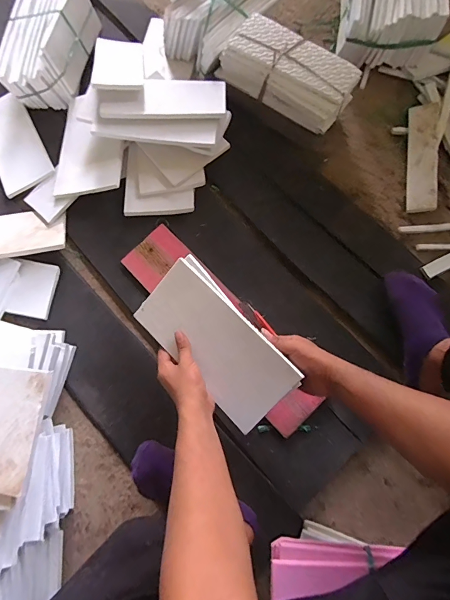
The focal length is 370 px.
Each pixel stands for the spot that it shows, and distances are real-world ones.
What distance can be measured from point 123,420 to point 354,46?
973mm

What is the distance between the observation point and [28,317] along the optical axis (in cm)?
77.4

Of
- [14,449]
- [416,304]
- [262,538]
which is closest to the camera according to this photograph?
[14,449]

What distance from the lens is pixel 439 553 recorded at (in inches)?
18.12

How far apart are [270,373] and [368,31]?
0.809 meters

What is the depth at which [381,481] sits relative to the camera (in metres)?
0.706

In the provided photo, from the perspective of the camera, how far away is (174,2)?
32.38 inches

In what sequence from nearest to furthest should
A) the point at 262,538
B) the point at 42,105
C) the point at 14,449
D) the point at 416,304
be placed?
the point at 14,449 → the point at 262,538 → the point at 416,304 → the point at 42,105

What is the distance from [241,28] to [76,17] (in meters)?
0.417

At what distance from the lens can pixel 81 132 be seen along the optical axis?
78.6 centimetres

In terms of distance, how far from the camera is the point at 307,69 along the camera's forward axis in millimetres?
753

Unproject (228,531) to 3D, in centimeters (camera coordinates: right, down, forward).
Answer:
(0.4, 25.2, 42.6)

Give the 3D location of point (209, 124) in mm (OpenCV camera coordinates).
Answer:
(-34, -376, 763)

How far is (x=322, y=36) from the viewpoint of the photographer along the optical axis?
3.116ft

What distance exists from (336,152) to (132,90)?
479 millimetres

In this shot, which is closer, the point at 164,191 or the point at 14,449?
the point at 14,449

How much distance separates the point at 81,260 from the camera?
81.6 cm

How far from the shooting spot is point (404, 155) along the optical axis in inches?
33.25

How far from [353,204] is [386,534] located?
0.630m

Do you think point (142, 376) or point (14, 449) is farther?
point (142, 376)

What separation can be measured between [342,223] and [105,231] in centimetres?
51.7

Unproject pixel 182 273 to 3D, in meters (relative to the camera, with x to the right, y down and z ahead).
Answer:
(-0.071, -0.046, 0.616)

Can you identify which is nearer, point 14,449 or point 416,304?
point 14,449
